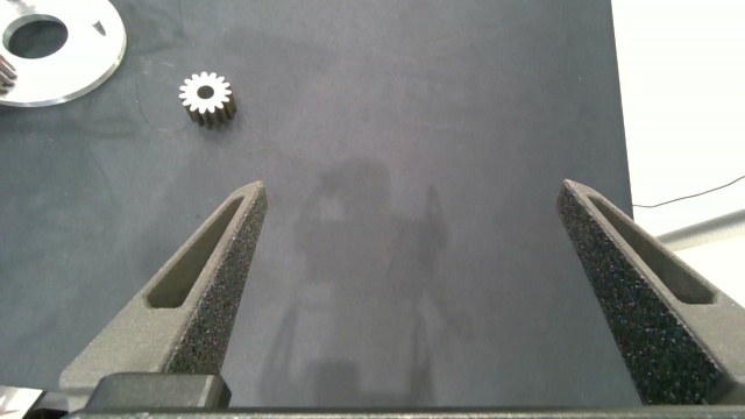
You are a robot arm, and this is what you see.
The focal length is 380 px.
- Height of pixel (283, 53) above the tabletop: 0 mm
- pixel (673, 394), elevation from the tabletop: 243 mm
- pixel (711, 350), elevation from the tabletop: 255 mm
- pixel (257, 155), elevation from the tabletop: 0 mm
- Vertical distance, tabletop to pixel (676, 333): 249 mm
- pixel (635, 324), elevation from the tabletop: 236 mm
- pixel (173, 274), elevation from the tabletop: 225 mm
